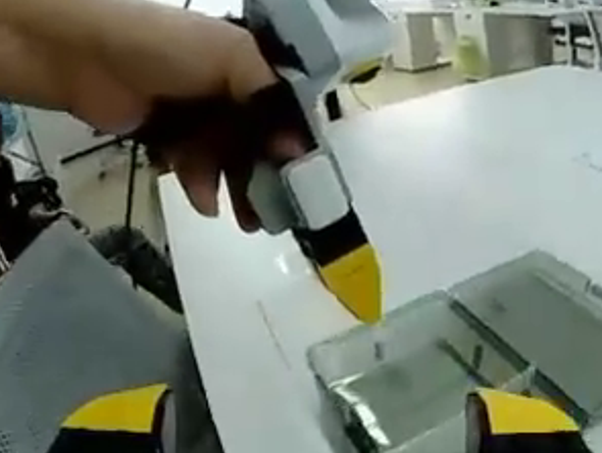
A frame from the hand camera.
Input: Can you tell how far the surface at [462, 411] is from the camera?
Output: 26.8 cm.
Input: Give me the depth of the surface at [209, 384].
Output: 33.9 cm.
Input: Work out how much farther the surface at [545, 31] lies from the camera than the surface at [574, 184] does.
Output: 288.7 cm.
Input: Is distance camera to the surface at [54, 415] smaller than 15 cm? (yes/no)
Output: No.
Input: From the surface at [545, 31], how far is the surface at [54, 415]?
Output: 451.3 cm.
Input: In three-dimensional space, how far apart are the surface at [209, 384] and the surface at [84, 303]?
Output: 12.2 cm.
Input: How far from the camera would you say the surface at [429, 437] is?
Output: 21.3 cm.
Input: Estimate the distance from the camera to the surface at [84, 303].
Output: 30.8 cm.
